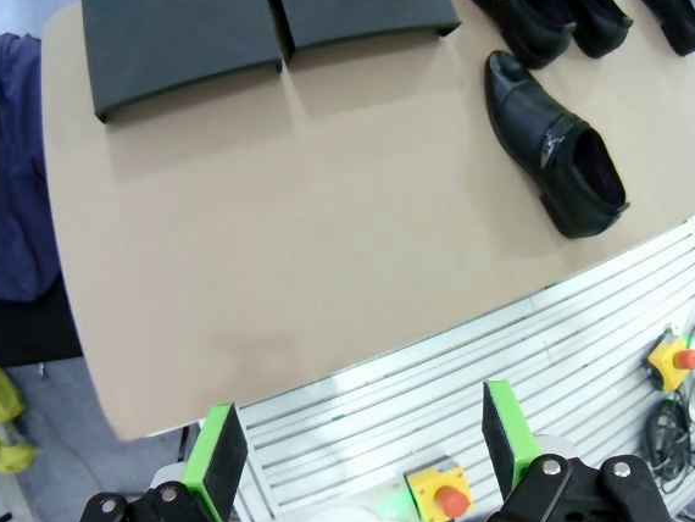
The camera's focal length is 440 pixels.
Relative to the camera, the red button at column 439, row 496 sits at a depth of 52 cm.
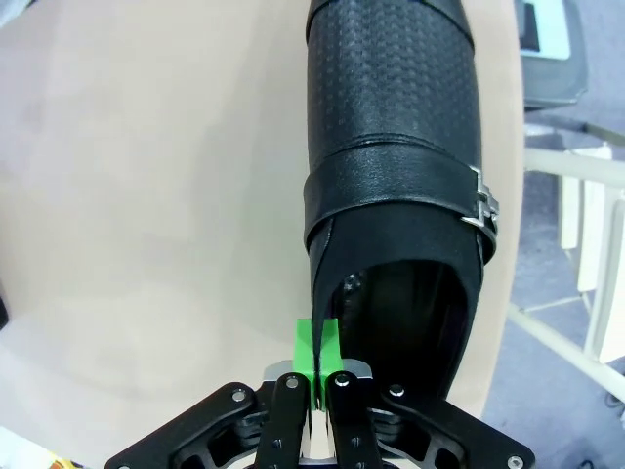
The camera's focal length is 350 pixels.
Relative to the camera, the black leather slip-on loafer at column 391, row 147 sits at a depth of 11 cm.
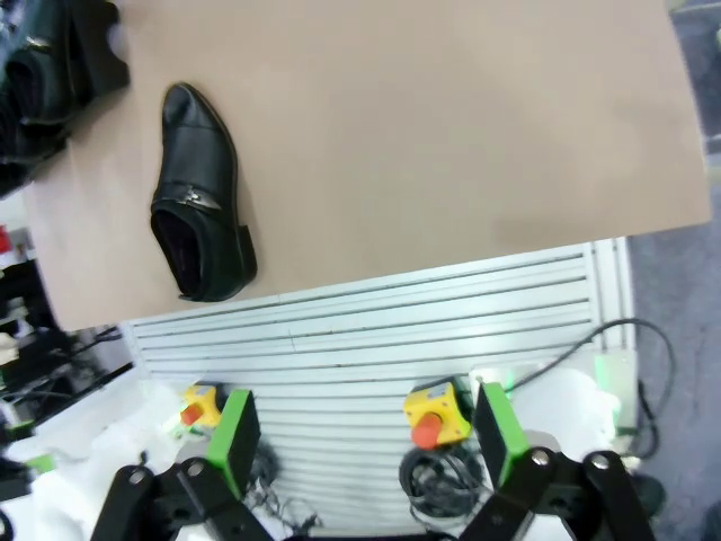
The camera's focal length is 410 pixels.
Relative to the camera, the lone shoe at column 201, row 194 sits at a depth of 42 cm.
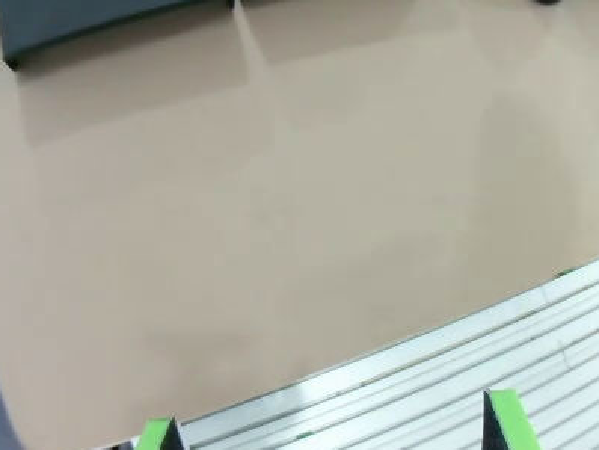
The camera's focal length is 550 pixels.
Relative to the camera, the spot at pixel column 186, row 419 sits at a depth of 44 cm.
